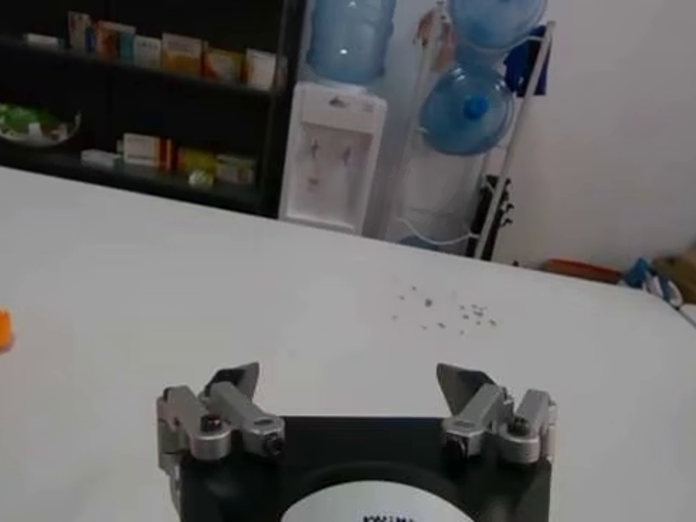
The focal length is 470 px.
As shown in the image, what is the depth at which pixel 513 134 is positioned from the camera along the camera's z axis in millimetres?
1467

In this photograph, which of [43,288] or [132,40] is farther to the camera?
[132,40]

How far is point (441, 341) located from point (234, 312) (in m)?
0.20

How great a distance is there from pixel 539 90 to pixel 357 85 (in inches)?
21.54

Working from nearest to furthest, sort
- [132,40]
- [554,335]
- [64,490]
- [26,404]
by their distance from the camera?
[64,490] < [26,404] < [554,335] < [132,40]

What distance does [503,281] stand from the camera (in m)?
0.60

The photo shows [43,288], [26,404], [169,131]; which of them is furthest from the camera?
[169,131]

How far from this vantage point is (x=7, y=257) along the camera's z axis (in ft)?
1.43

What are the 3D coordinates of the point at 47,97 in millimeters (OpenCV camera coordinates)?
(-1182, -643, 1785)

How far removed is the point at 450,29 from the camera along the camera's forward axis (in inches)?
55.17

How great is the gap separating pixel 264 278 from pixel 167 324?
125mm

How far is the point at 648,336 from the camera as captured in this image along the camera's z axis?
53.9cm

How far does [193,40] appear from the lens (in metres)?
1.61

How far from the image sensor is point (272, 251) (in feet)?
1.82

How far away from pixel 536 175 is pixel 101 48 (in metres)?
1.69

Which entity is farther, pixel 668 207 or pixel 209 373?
pixel 668 207

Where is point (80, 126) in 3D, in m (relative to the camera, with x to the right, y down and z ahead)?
(-1.063, -0.530, 1.809)

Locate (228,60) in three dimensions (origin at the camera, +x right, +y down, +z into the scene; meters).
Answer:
(-0.419, -0.702, 1.629)

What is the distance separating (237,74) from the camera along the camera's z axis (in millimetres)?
1644

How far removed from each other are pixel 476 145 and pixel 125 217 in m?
1.13

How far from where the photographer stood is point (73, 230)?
509 millimetres

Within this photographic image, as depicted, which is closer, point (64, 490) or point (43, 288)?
point (64, 490)

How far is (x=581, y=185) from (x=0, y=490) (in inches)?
78.85
